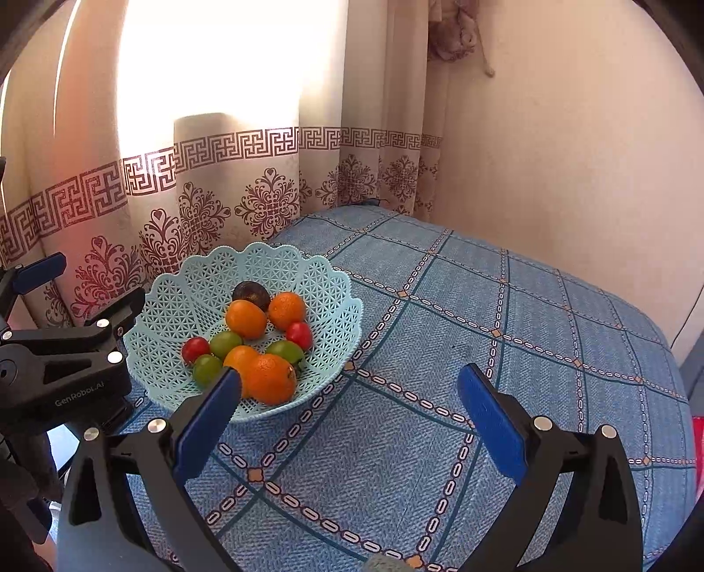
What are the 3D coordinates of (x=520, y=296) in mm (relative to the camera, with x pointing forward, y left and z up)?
(347, -256, -9)

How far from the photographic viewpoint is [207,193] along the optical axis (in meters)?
0.398

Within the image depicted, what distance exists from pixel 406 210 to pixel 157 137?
732 millimetres

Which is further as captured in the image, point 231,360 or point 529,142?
point 529,142

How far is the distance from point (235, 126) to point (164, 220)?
8.51 inches

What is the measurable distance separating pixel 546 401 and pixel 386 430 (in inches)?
6.86

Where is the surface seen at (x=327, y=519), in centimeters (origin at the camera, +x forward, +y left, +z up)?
(13.3, 1.5, -15.3)

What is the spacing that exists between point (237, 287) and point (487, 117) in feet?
3.574

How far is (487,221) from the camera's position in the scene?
1.016m

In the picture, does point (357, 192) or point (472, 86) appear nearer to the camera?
point (357, 192)

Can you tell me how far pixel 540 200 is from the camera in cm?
84.1

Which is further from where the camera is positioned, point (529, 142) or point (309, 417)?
point (529, 142)

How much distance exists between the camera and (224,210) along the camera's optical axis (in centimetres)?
44.1

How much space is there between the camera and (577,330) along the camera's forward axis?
28.6 centimetres

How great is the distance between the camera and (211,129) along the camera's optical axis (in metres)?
0.343

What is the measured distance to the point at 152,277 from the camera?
11.86 inches

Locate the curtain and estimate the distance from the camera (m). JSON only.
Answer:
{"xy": [220, 185], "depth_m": 0.408}

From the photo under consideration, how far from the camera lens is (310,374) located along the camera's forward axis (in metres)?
0.216

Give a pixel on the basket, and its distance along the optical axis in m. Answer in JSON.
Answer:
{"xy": [185, 290], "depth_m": 0.258}
